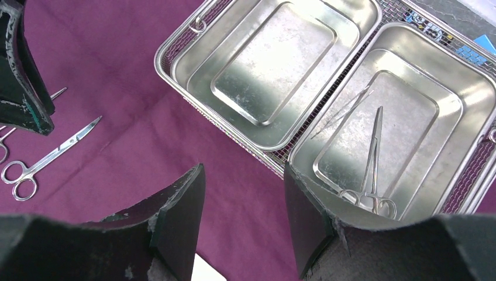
Prompt: Is the tray near (436, 100) left or right of the gripper, and by how much? (Unit: millimetres) Just the number. Count right as positive.
Response: +249

Prompt: In this wrist-cam shot, is the cloth near (95, 39) on the left or the right side of the fingers?
Response: left

Prompt: How far should the end effector advance along its axis to be level with the tray near (436, 100)? (Unit: millimetres) Just the number.
Response: 166

Prompt: how far forward along the tool axis is the cloth near (95, 39) relative to the finger tips
(Unit: millimetres) Just the number.
Response: 245

